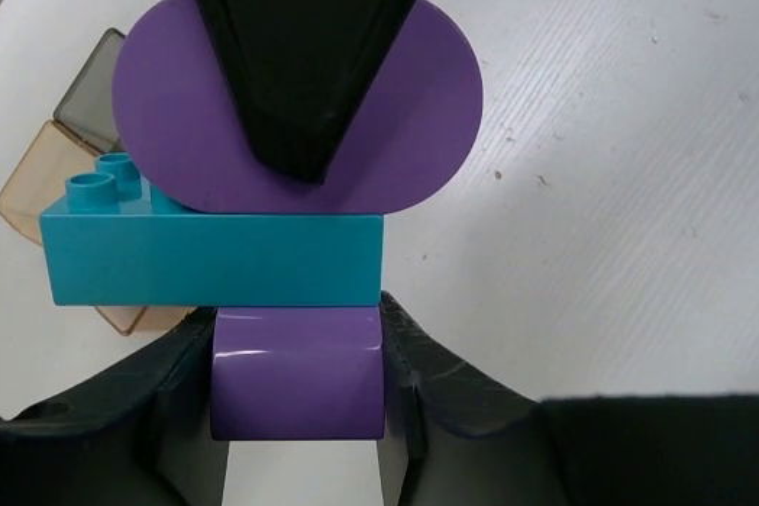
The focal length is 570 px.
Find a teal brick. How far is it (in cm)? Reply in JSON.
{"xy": [220, 258], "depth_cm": 11.0}
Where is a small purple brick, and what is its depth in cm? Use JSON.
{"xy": [294, 384], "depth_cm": 10.6}
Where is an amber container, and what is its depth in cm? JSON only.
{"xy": [38, 181], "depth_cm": 42.3}
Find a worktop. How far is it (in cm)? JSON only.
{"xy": [610, 174], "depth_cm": 34.2}
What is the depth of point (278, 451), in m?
0.380
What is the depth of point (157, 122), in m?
0.097
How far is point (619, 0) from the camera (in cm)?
35.6
